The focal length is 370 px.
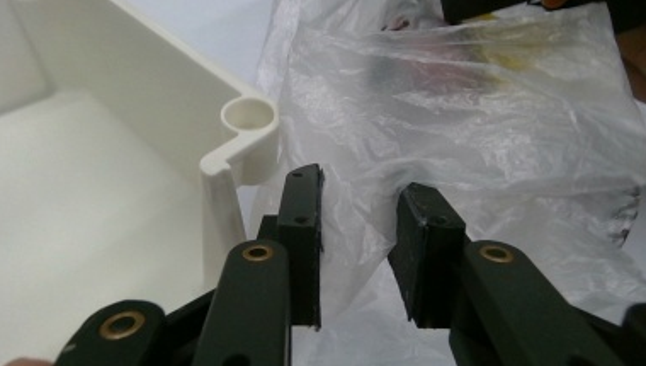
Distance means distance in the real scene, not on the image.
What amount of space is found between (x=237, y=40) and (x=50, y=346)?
0.759ft

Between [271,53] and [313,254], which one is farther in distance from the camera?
[271,53]

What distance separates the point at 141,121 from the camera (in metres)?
0.191

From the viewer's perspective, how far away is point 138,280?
157mm

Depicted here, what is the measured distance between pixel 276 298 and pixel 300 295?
20 millimetres

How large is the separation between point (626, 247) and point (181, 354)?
240 millimetres

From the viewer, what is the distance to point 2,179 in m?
0.180

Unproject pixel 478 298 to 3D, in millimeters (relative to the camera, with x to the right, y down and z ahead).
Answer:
(28, 21, 65)

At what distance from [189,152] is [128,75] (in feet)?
0.155

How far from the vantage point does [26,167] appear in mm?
187

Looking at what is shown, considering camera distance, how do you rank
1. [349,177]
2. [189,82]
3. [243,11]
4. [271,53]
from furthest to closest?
[243,11] → [271,53] → [189,82] → [349,177]

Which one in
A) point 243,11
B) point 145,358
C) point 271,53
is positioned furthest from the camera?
point 243,11

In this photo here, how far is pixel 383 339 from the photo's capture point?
15.6 cm

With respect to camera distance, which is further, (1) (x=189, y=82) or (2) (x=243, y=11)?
(2) (x=243, y=11)

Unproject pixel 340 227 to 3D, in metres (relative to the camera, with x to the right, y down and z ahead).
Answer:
(0.005, 0.013, 0.106)

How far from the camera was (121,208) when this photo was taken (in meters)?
0.179

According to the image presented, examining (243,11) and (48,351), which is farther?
(243,11)

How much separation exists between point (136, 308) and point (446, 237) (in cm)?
6.1

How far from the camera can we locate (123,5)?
0.485 ft

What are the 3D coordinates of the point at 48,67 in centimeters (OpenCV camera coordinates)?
(-16.3, -6.8, 21.5)

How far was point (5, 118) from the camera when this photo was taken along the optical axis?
206 mm

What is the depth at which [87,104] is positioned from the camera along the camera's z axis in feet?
0.718

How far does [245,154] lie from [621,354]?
94 millimetres
